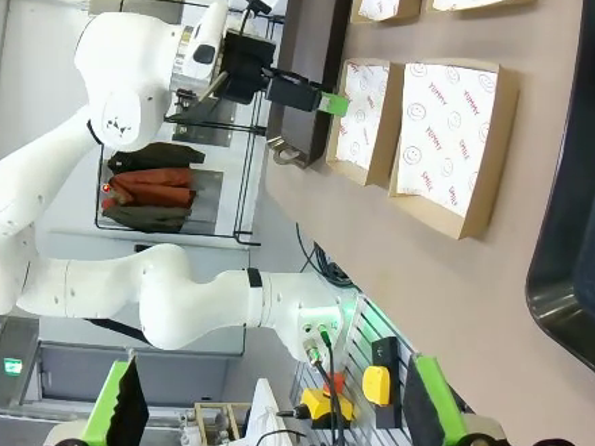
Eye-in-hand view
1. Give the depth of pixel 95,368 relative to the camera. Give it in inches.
Approx. 161.1 in
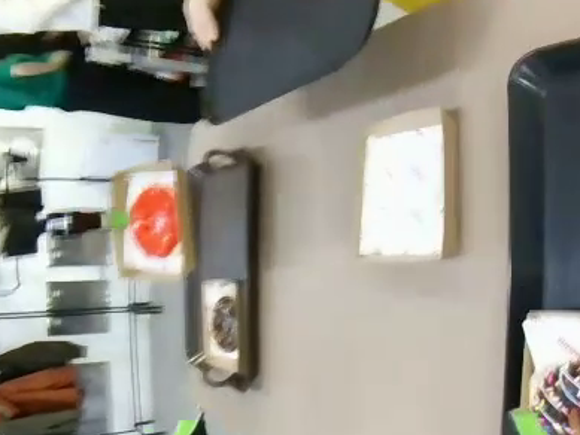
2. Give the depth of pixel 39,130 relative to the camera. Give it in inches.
Approx. 157.5 in
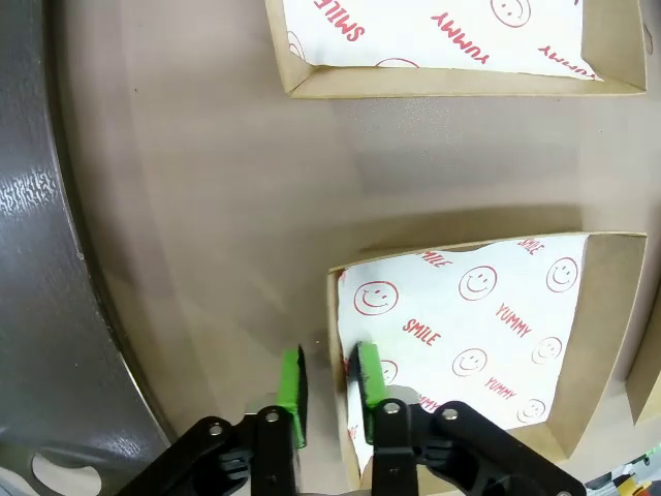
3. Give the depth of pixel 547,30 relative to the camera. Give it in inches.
Approx. 4.4 in
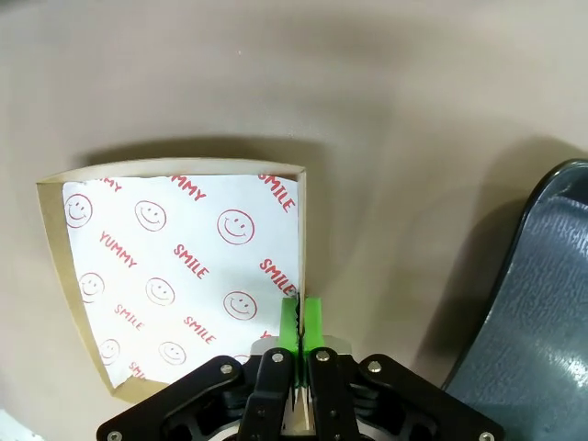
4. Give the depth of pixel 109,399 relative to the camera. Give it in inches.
Approx. 9.0 in
